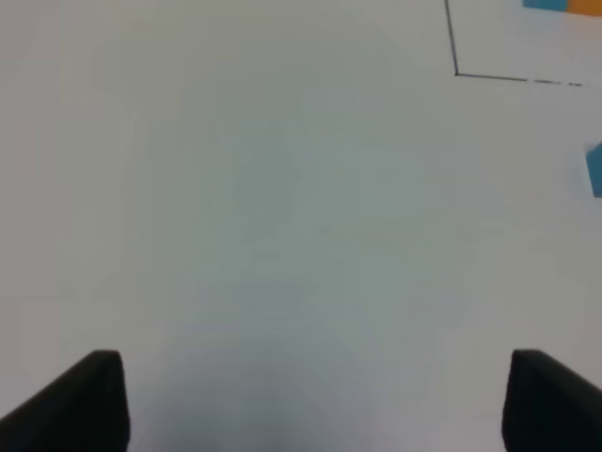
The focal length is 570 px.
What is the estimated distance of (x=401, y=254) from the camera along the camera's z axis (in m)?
0.399

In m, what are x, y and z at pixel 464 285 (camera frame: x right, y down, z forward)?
(0.109, 0.039, 0.396)

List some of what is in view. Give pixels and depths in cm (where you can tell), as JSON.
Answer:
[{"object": "black-lined square", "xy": [456, 56], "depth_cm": 48.3}, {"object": "loose blue cube", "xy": [594, 169]}, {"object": "building block template", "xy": [562, 5]}]

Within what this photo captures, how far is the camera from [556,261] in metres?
0.415

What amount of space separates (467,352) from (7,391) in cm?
27.7

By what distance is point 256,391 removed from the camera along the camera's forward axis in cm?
34.4

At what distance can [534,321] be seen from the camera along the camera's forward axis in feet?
1.288

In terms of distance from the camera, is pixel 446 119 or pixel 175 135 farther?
pixel 446 119

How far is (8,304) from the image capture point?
1.124ft

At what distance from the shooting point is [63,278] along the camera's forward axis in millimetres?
355

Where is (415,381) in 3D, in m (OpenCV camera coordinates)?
(0.069, 0.096, 0.362)

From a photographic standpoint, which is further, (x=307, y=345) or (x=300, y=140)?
(x=300, y=140)

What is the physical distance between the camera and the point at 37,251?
1.179ft

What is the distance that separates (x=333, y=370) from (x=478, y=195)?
175mm

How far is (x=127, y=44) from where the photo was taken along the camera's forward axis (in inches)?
17.29

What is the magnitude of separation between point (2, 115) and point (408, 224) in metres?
0.293

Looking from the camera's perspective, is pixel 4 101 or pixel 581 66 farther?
pixel 581 66

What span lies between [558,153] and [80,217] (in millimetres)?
360
